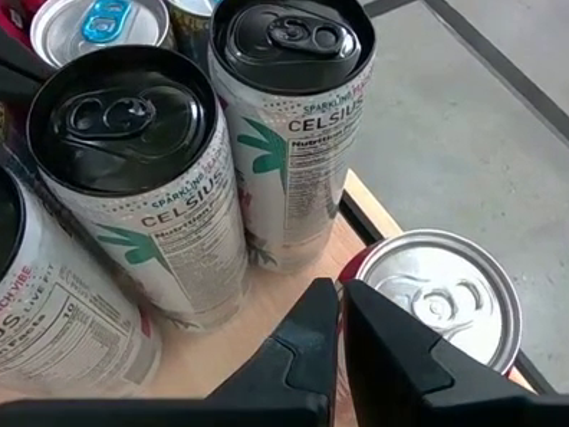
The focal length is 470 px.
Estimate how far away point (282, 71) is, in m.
0.146
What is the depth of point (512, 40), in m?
1.602
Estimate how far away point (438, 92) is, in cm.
148.3
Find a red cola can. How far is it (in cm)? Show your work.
Pixel: (426, 268)
Edge pixels: (375, 244), (521, 327)
Apparent size = sqrt((521 - 375)^2 + (327 - 244)^2) = 168 px
True size: about 5.2 cm
Depth = focal length * true size / apparent size = 470 * 5.2 / 168 = 14.5 cm
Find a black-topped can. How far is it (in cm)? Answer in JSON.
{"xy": [128, 143], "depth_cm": 13.2}
